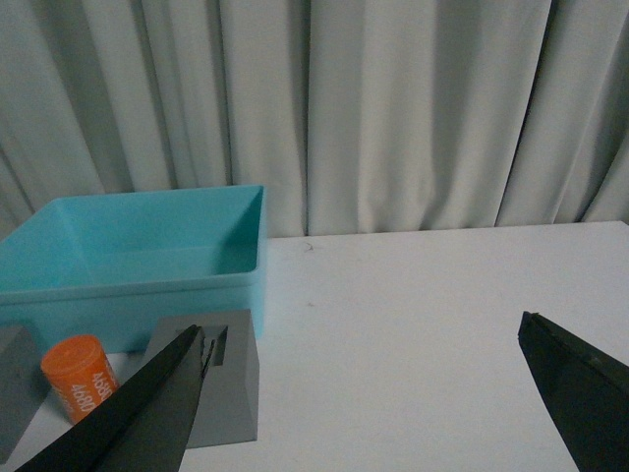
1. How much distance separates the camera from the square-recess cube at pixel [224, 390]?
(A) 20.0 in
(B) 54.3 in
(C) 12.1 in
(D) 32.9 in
C
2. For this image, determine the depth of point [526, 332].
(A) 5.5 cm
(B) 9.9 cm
B
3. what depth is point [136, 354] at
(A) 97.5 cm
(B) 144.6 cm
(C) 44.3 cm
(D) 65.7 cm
C
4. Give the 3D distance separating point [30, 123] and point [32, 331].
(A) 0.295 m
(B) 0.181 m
A
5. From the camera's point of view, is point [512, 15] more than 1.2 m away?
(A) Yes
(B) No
B
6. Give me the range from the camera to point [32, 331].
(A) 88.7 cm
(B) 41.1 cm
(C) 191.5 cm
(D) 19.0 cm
B
